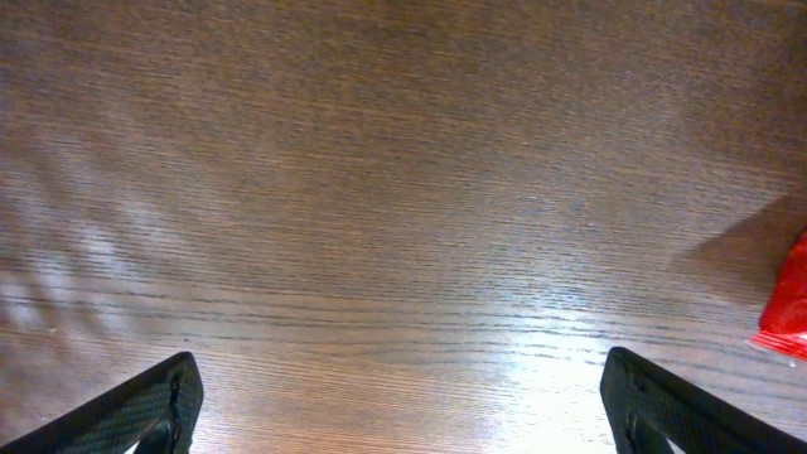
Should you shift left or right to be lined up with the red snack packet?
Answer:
Right!
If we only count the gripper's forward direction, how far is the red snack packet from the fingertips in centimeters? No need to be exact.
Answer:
Approximately 7 cm.
